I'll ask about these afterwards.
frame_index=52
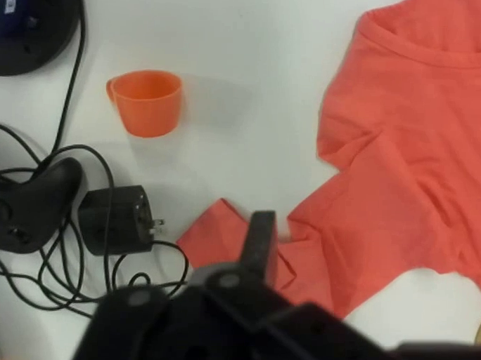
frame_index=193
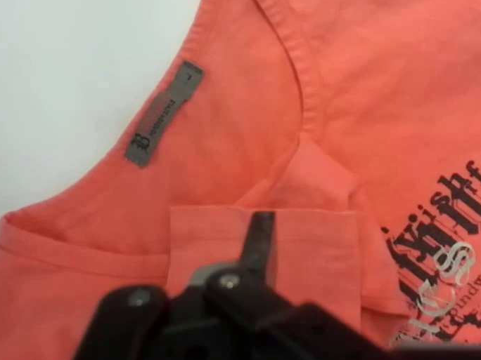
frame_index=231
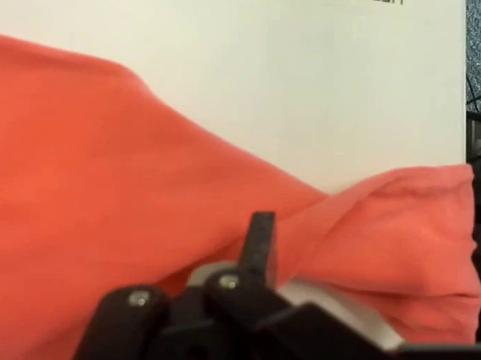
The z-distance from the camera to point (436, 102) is 237 mm.
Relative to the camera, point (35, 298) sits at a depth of 182 mm.
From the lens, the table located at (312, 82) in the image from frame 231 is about 217 mm away.
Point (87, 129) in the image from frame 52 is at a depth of 506 mm.
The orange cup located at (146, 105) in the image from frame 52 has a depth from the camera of 428 mm.
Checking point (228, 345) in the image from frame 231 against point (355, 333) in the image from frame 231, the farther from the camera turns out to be point (228, 345) in the image from frame 231.
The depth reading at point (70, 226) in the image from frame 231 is 188 mm.
